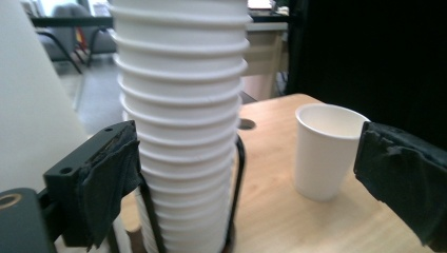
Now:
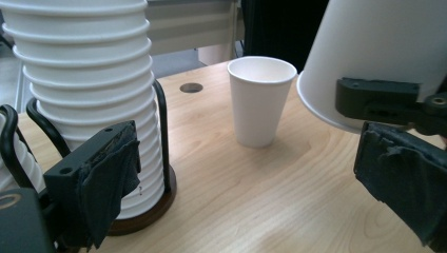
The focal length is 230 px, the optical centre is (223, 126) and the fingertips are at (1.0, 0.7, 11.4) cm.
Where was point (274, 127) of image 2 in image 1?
[338, 181]
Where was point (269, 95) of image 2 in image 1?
[337, 149]
